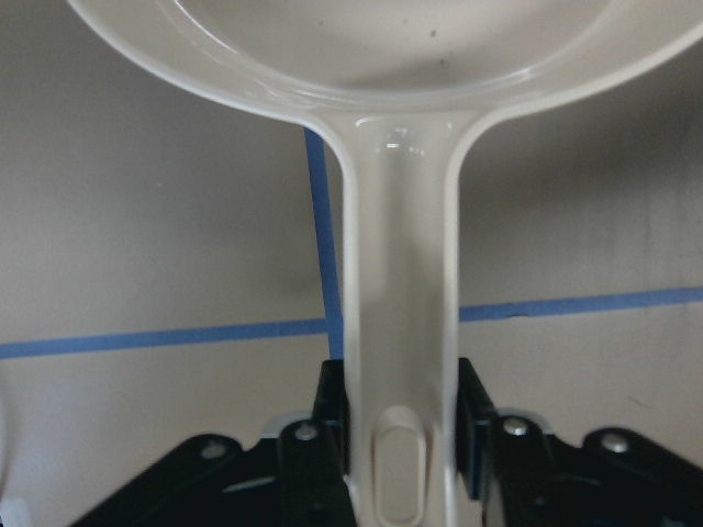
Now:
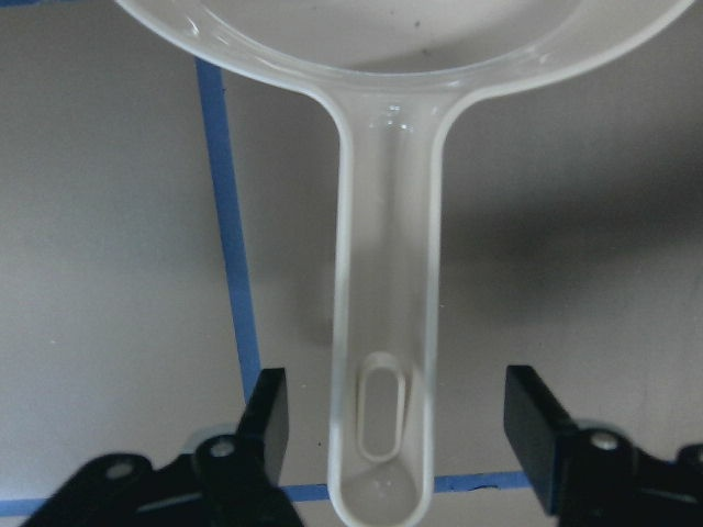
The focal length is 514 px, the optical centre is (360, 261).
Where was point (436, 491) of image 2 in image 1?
[475, 317]
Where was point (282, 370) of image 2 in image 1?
on the gripper
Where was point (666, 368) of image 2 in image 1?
[665, 203]
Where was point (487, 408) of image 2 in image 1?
[517, 241]
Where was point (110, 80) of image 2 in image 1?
out of view
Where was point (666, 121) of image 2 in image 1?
out of view
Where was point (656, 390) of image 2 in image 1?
[657, 223]
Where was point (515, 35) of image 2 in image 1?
out of view
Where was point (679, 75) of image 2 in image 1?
out of view
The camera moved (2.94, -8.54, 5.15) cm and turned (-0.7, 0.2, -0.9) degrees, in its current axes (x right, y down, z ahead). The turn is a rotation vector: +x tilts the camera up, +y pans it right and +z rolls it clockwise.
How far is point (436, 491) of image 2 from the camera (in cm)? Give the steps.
In image 1: (475, 317)
Lens distortion: small
Without the rotation = (475, 317) rotated by (0.7, -0.2, 0.9) degrees = (472, 312)
Parallax in y = 312 − 491 = -179 px
Pixels from centre = 312 − 261 = 51 px
Depth = (focal length × move down − pixels from centre × move ahead) / parallax = (514 × (-8.54) − 51 × 5.15) / (-179) = (-4389.56 − 262.65) / (-179) = -4652.21 / (-179) = 26.0 cm
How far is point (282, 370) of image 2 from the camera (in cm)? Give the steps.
In image 1: it moves with the camera, so can't triangulate
Depth ≈ 14.7 cm
